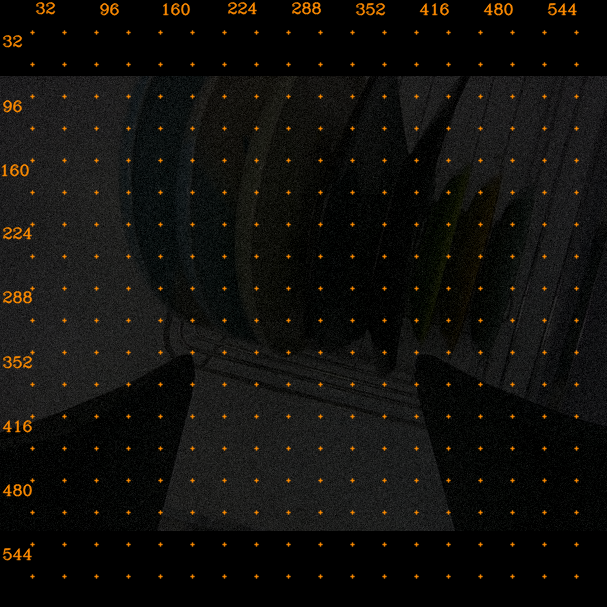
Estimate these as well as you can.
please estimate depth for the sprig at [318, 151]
21.6 centimeters or so.
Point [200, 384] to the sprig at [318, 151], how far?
approx 26.0 centimeters
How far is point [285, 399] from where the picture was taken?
Maybe 38.2 centimeters.
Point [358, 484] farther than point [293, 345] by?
13.2 centimeters more distance.
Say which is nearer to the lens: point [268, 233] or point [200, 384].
It looks like point [268, 233] is nearer.
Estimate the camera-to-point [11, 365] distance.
36.4 centimeters or so.
